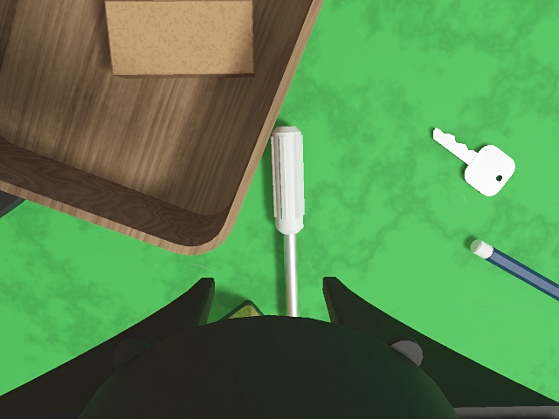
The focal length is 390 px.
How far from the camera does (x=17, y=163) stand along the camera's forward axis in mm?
191

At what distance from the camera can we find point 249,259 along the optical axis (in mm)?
242

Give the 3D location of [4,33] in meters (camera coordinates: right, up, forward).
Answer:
(-0.140, 0.090, 0.200)

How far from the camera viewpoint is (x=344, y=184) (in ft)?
0.769

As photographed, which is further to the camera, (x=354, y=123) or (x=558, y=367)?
(x=558, y=367)

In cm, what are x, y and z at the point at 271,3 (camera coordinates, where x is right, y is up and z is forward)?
(-0.4, 10.8, 20.6)

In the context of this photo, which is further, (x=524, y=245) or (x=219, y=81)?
(x=524, y=245)

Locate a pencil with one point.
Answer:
(515, 268)

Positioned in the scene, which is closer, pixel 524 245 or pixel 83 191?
pixel 83 191

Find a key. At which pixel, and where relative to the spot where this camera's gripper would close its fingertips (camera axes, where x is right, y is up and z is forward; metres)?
[479,163], offset (0.121, 0.049, 0.117)

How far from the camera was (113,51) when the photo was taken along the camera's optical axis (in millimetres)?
188

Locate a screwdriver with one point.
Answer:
(288, 202)

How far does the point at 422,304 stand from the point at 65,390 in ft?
0.765

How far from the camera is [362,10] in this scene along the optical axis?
0.697 ft

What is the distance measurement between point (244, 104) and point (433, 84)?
4.25 inches

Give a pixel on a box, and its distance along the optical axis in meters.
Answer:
(181, 38), 0.188 meters

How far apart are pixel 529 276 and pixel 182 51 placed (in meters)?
0.242

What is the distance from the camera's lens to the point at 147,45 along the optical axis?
0.617 ft

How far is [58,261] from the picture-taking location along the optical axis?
0.775ft

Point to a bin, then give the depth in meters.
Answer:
[137, 128], 0.218 meters

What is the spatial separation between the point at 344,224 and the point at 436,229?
58 mm

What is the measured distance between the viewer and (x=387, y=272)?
0.818 feet
